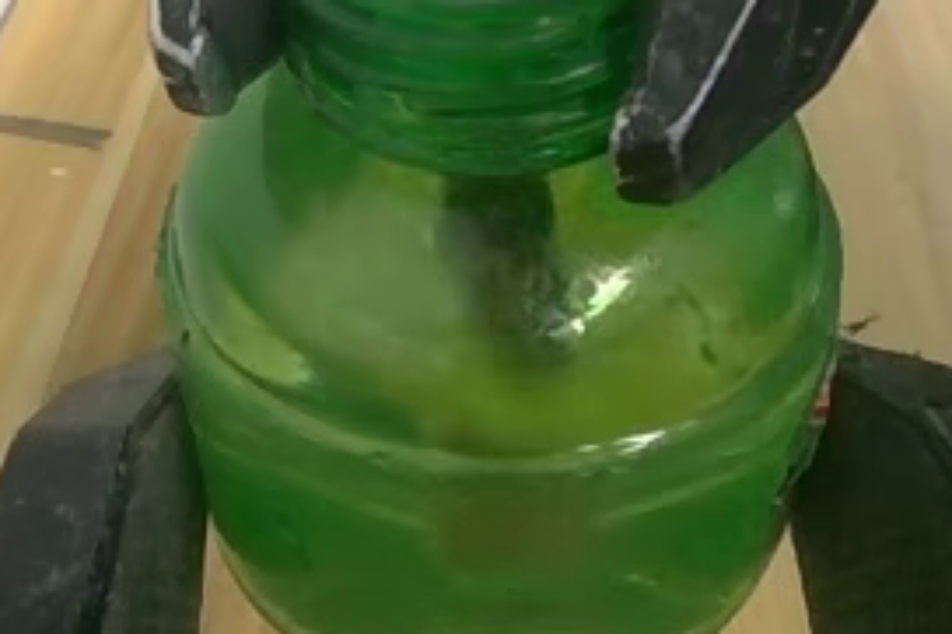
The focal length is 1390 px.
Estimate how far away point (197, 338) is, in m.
0.08
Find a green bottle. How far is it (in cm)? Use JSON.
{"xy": [502, 404], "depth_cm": 7.6}
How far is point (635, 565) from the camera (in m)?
0.08
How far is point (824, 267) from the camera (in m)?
0.08
